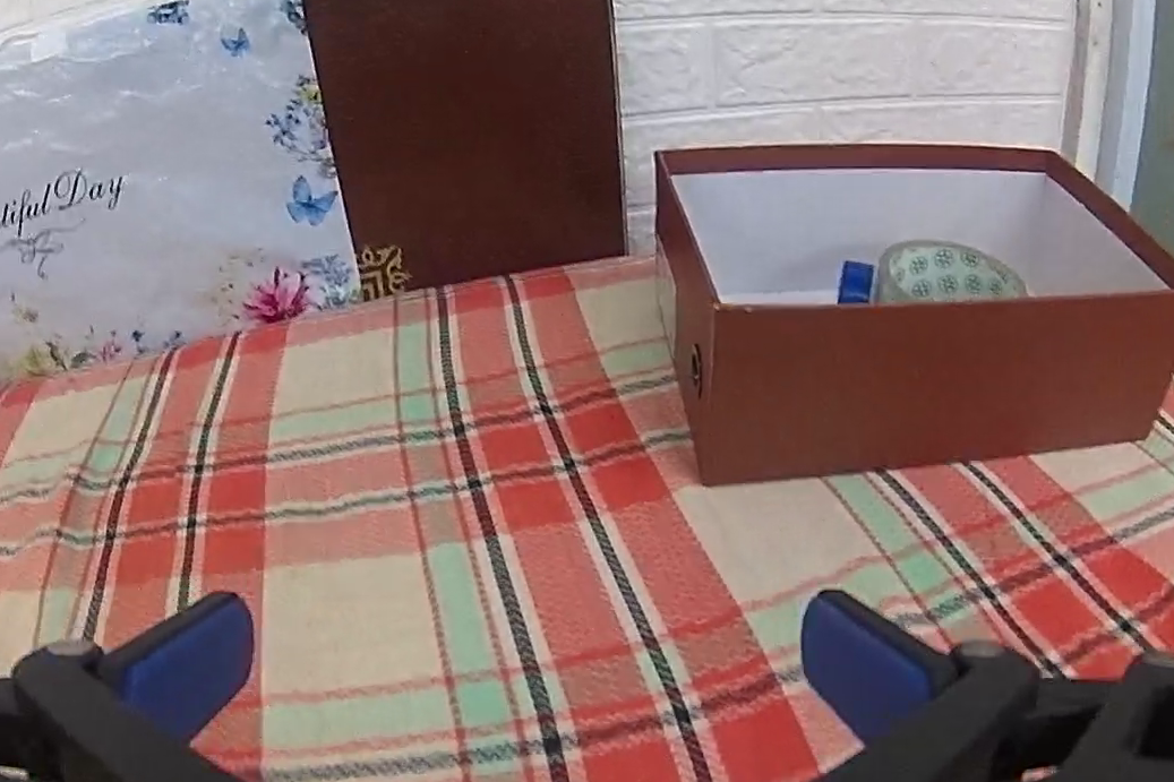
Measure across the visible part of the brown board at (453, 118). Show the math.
True span ≈ 20.7 cm
Edge pixels: (329, 138), (618, 92)
Span in the image = √((618 − 329)² + (138 − 92)²) = 293 px
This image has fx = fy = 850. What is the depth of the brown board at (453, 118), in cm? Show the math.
Depth = focal length × true span ÷ span in the image = 850 × 20.7 ÷ 293 = 60.1 cm
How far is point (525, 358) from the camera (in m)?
0.517
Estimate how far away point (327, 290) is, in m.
0.612
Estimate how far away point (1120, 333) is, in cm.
34.8
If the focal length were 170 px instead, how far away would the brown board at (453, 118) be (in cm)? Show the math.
Depth = focal length × true span ÷ span in the image = 170 × 20.7 ÷ 293 = 12.0 cm
